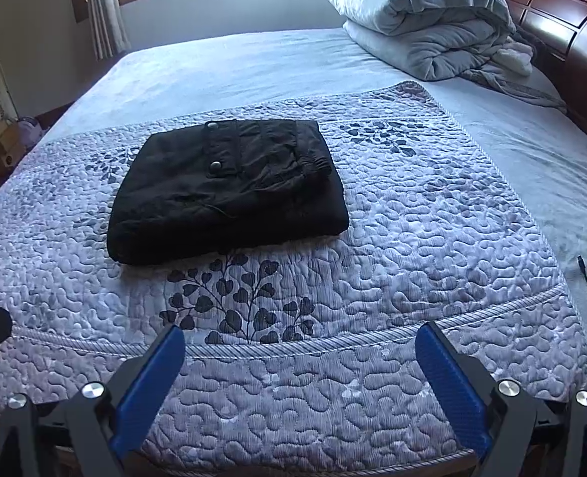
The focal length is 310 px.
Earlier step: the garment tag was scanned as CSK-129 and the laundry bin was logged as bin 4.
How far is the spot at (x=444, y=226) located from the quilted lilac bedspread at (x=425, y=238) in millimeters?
46
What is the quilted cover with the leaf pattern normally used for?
Covering a bed
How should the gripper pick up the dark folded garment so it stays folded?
Grip all the layers together and lift slowly
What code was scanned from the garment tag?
The garment tag was scanned as CSK-129.
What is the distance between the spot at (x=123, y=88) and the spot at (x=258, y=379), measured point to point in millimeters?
1195
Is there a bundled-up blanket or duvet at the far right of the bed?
Yes
